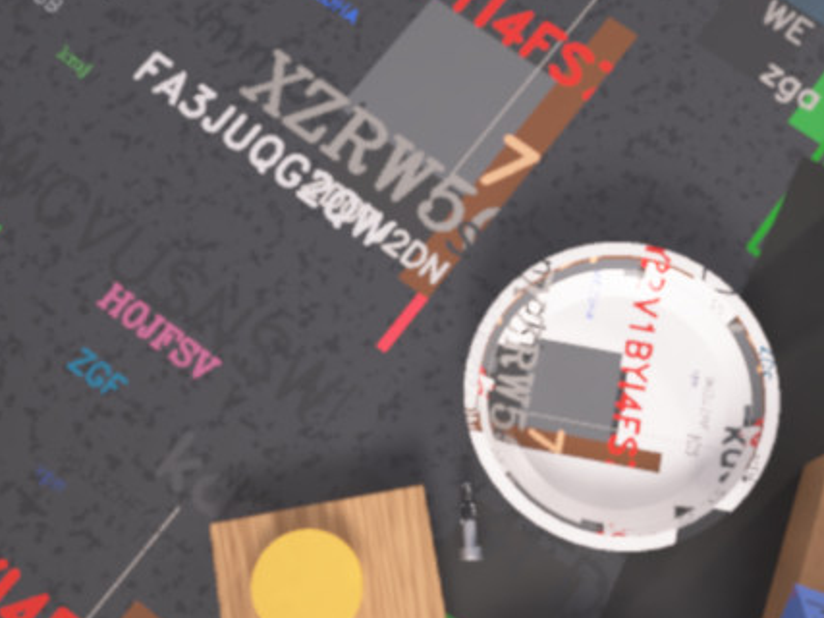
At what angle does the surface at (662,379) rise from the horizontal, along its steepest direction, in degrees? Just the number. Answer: 0
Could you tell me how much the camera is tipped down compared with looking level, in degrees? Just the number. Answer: 73
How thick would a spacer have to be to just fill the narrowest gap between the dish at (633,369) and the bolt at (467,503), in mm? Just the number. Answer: 12
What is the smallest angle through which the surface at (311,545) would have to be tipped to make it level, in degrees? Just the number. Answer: 0
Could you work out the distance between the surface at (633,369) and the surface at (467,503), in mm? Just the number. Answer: 88
